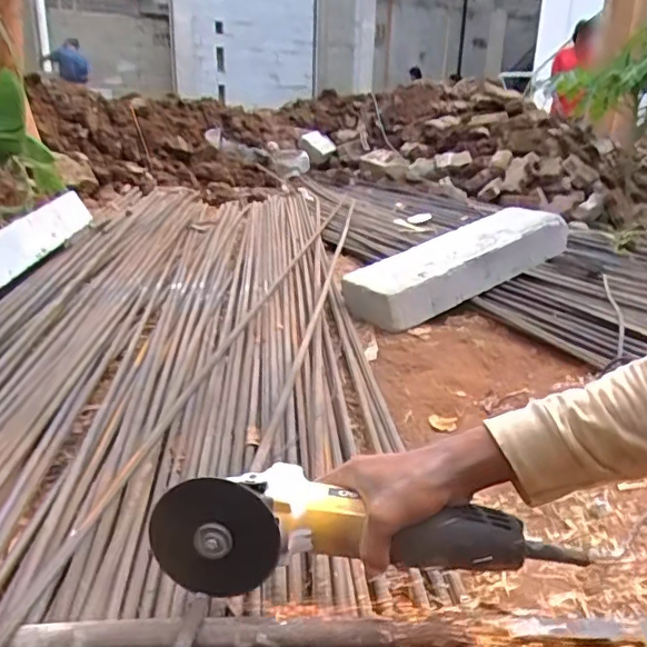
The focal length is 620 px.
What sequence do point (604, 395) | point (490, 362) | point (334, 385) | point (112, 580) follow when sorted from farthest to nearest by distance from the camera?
1. point (490, 362)
2. point (334, 385)
3. point (112, 580)
4. point (604, 395)

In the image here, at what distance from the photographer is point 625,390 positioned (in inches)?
18.08

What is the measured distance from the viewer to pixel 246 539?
1.618ft

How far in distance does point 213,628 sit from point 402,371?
30.26 inches

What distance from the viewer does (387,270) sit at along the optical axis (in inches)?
56.59

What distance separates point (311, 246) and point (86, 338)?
0.869m

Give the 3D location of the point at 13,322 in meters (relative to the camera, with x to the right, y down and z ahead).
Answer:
(-0.627, -0.001, 1.271)

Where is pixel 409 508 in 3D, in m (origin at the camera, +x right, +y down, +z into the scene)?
(0.067, 0.144, 0.481)

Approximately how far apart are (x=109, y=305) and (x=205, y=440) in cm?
66.5

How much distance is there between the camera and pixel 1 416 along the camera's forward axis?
0.892 m

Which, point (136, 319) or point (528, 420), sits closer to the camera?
point (528, 420)

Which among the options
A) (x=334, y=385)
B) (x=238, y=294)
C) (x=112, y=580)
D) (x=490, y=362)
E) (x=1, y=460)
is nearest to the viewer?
(x=112, y=580)

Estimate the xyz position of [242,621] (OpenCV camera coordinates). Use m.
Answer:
(-0.064, 0.238, 0.493)

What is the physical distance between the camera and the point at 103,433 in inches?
33.17

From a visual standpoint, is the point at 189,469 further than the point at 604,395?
Yes

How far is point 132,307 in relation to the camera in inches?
57.45

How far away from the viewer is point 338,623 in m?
0.494

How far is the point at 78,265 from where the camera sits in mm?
1658

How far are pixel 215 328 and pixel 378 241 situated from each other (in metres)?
1.031

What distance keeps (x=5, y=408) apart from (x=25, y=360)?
195mm

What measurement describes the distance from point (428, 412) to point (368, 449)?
18.4 centimetres

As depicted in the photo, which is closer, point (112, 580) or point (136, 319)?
point (112, 580)

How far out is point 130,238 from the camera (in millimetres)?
2030
